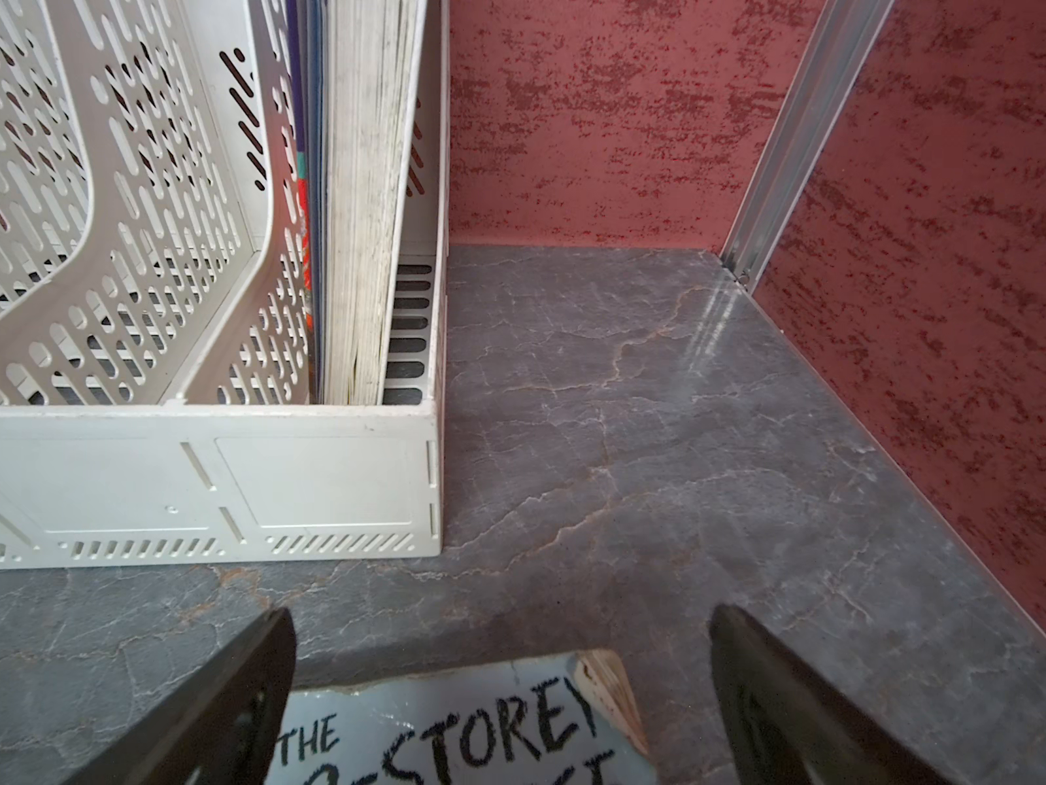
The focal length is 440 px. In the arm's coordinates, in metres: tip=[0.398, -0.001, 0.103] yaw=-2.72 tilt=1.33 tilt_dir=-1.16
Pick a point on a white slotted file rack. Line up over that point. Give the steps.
White slotted file rack: pixel (91, 306)
Going straight down, the gripper lands at: (490, 722)
Error right in the picture ≈ -0.192 m
Error up in the picture ≈ 0.140 m
Picture right, in the arm's axes = (cos(yaw), sin(yaw)) = (cos(-2.72), sin(-2.72)) = (-0.912, -0.409)
Picture up, in the arm's axes = (-sin(yaw), cos(yaw)) = (0.409, -0.912)
Move = error right · picture right + error up · picture up = -0.192 · (-0.912, -0.409) + 0.140 · (0.409, -0.912) = (0.232, -0.049) m
Target = tip + move = (0.398, -0.001) + (0.232, -0.049) = (0.630, -0.050) m
Length of the move = √(0.232² + (-0.049)²) = 0.237 m
Lined up to begin with (within 0.02 m)? 0.237 ≥ 0.02, so no
